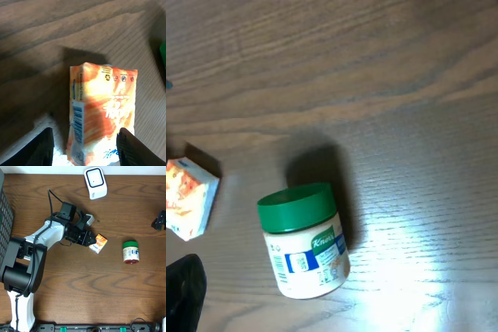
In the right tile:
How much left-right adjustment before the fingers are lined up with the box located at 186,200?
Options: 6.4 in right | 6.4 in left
6.4 in left

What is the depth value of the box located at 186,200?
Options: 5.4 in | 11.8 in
11.8 in

